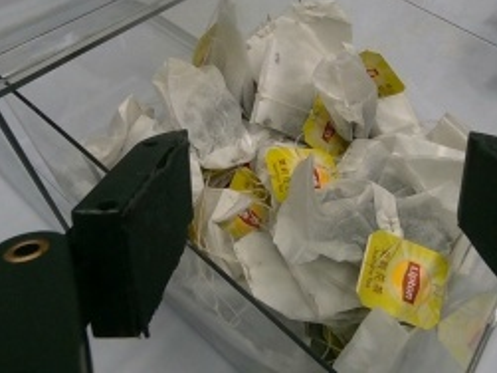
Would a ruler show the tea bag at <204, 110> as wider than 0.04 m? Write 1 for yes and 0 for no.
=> 0
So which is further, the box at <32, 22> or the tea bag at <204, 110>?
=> box
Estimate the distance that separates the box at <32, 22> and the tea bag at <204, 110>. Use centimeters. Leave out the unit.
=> 21.2
